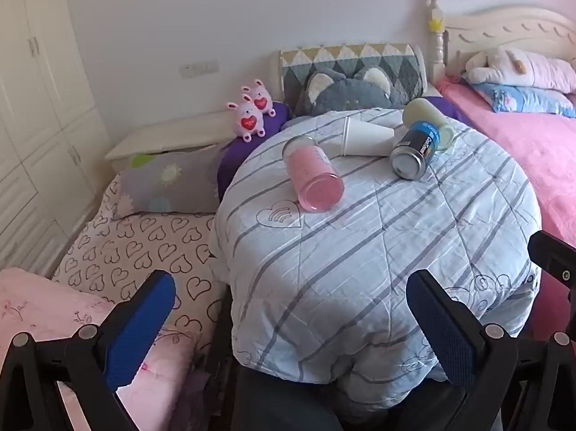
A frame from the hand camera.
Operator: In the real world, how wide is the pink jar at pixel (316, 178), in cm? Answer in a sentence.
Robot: The real width of the pink jar at pixel (316, 178) is roughly 6.3 cm.
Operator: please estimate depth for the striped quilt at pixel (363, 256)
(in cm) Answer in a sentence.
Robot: In camera coordinates, the striped quilt at pixel (363, 256) has a depth of 32.7 cm.
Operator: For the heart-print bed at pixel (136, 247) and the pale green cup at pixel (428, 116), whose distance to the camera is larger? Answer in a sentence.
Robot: Between the pale green cup at pixel (428, 116) and the heart-print bed at pixel (136, 247), the one that lies farther from the camera is the heart-print bed.
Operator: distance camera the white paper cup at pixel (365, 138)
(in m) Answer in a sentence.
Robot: The camera sees the white paper cup at pixel (365, 138) at a depth of 0.480 m.
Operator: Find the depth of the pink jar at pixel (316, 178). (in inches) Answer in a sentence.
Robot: The distance between the lens and the pink jar at pixel (316, 178) is 14.9 in.
